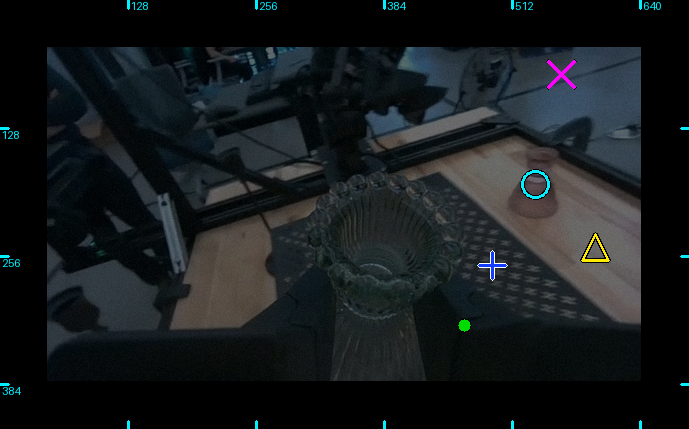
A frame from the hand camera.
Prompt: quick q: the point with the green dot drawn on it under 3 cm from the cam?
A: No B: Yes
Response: A

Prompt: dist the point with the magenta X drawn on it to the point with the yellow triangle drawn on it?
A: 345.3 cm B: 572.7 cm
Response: A

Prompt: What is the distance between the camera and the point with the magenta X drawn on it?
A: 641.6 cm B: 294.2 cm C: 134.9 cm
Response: B

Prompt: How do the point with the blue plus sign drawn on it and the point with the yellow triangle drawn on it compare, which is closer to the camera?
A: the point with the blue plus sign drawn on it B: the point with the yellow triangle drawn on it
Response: A

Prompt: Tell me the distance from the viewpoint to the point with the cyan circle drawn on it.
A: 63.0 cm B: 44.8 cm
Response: B

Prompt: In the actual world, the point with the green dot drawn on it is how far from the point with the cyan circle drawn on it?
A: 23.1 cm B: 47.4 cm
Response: B

